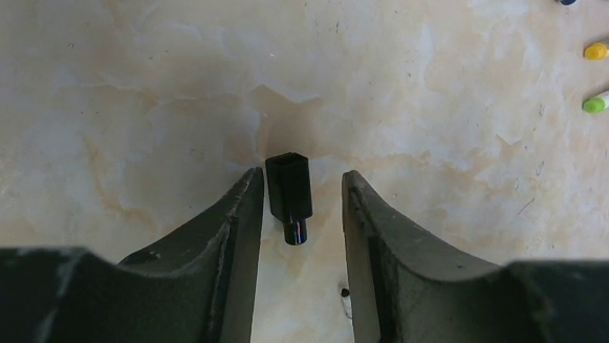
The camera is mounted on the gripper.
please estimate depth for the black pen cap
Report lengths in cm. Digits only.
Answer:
15
